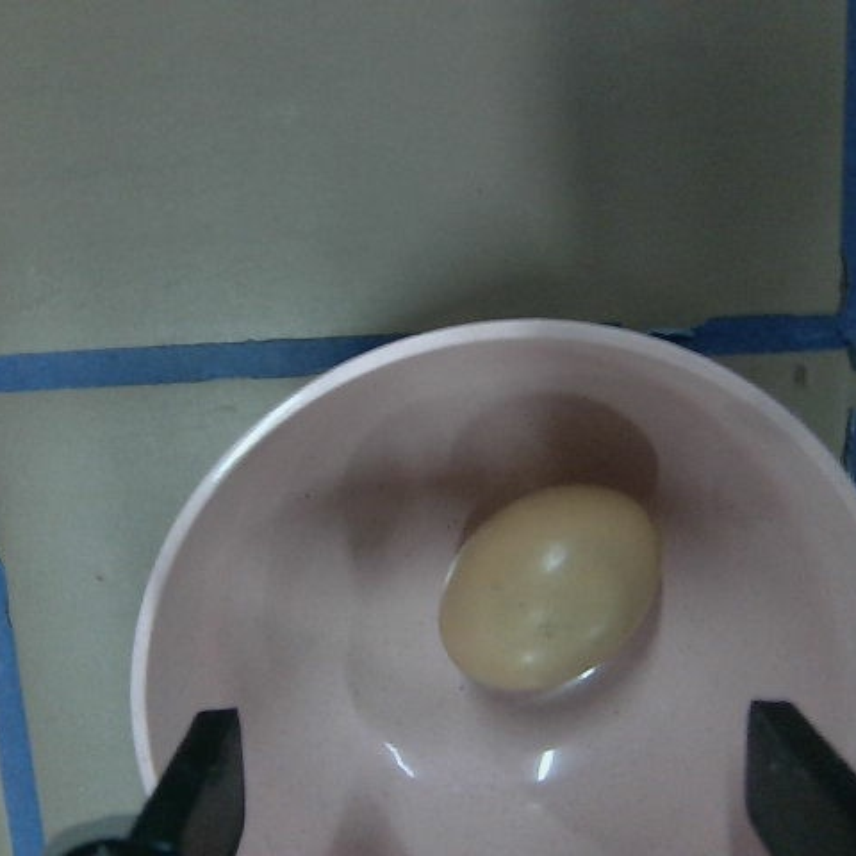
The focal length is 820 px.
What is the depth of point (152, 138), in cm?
19.1
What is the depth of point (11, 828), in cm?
22.4
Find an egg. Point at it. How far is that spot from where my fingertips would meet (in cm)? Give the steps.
Where the fingertips would meet: at (487, 726), depth ≈ 16.0 cm
Egg: at (528, 616), depth ≈ 18.4 cm
Forward = object depth - fingertip depth = 18.4 - 16.0 = 2.4 cm
Right of the fingertips ≈ 1.1 cm
Down from the fingertips ≈ -1.6 cm
Distance = √(forward² + right² + down²) = √(2.4² + 1.1² + (-1.6)²) = 3.1 cm
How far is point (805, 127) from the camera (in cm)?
18.8
